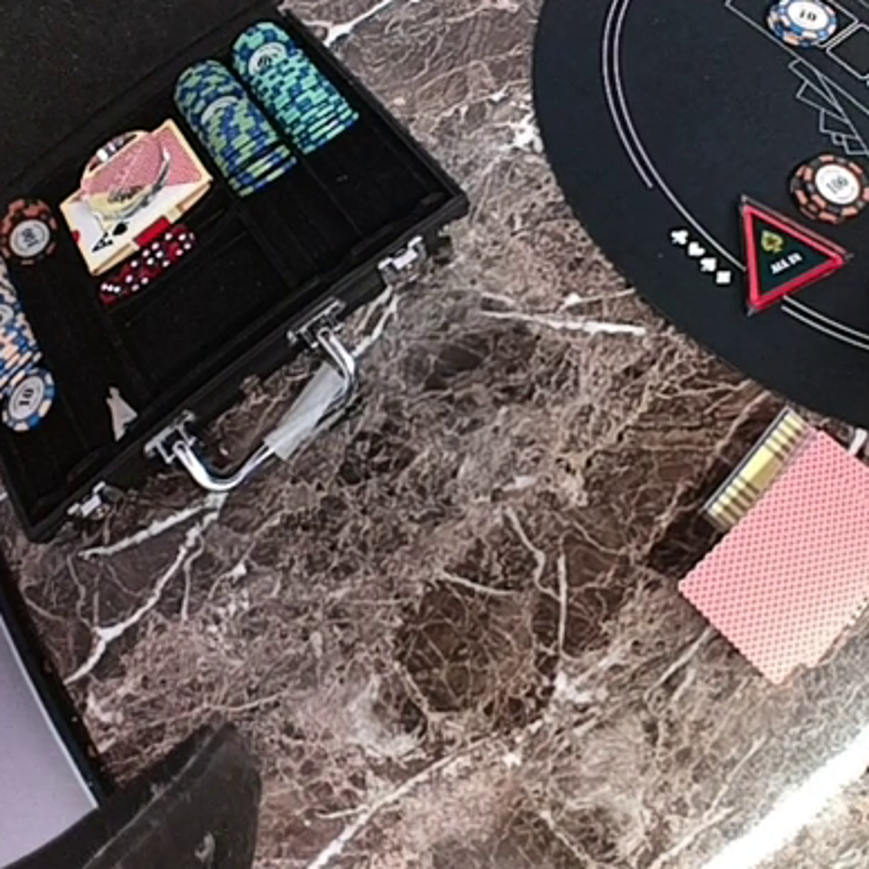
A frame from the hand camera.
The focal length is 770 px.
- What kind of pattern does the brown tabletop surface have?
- Marble-like veins
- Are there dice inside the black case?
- Yes, there are.
- Give the lateral move that would center the gripper on the red-backed card deck at x=800, y=554. (in centimeters) No need to be exact.
- 11 cm right.
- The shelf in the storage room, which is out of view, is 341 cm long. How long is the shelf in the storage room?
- The shelf in the storage room is 341 cm long.
- is the red triangle marker at x=789, y=251 more right than the gripper fingers
Yes or no?
- Yes.
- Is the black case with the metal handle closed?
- No, it's open.
